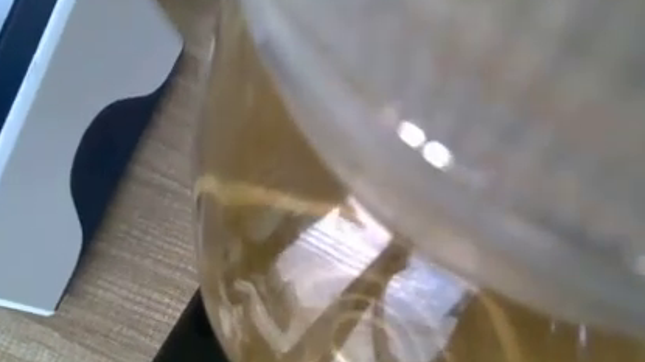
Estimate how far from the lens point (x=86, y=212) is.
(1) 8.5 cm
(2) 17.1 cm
(2)
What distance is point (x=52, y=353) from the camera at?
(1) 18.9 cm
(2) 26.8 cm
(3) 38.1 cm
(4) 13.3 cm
(1)
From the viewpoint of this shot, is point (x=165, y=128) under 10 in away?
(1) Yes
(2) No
(1)
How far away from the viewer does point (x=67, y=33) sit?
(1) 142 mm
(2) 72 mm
(1)
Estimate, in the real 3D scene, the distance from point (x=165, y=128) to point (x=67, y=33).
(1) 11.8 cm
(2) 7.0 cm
(2)
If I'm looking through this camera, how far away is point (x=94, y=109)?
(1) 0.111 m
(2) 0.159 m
(2)
